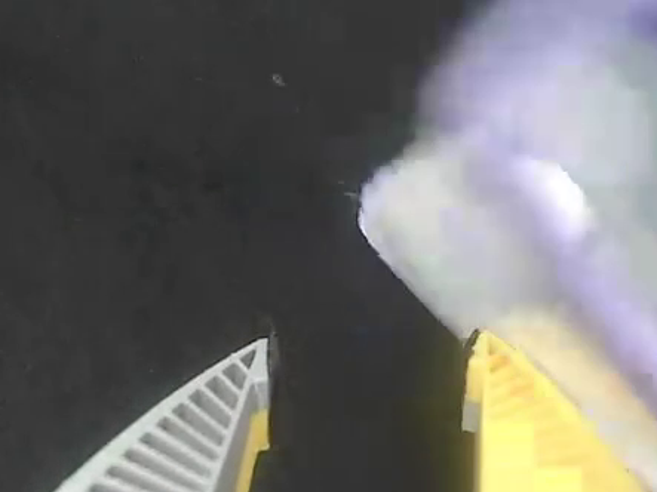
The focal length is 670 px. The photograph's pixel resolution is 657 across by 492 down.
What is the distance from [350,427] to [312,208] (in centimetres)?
8.6

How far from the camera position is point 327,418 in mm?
260

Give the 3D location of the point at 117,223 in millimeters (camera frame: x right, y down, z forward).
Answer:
(-77, -8, 250)

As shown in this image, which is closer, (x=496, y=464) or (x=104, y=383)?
(x=496, y=464)

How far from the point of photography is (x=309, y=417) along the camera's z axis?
259mm

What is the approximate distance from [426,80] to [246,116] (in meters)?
0.071

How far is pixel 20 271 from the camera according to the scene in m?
0.246

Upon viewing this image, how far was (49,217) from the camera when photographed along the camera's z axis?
0.247m

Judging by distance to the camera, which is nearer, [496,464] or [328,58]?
[496,464]

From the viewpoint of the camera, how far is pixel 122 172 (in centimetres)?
25.0

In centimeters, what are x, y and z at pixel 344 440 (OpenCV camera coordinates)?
(0.6, 7.6, 26.1)

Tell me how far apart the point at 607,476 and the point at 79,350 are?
0.205 m

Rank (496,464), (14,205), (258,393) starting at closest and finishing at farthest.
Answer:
(496,464)
(258,393)
(14,205)

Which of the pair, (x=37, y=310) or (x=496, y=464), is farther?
(x=37, y=310)

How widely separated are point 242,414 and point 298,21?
0.603ft

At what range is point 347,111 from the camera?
25.9 cm

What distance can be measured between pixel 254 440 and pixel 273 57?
6.87 inches

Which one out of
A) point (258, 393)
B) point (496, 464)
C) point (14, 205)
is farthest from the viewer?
point (14, 205)

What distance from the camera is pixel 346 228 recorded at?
259mm

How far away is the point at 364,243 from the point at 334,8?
3.58 inches

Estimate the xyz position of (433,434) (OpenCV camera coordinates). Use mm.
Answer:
(41, 74, 265)

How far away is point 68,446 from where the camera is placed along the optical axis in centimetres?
24.9

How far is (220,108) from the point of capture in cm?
25.4
